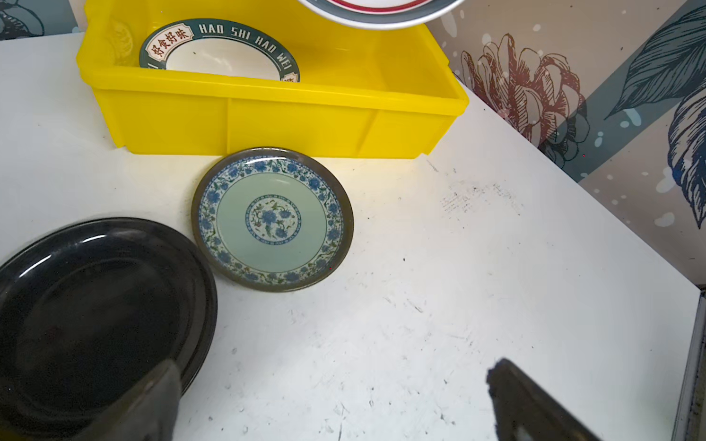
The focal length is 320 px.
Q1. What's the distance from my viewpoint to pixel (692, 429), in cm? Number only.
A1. 35

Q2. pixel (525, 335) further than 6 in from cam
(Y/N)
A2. Y

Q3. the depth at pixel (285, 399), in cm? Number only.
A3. 24

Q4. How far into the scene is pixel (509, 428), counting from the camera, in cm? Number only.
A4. 9

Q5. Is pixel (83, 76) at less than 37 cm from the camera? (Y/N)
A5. Y

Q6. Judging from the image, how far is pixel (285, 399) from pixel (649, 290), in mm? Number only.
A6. 473

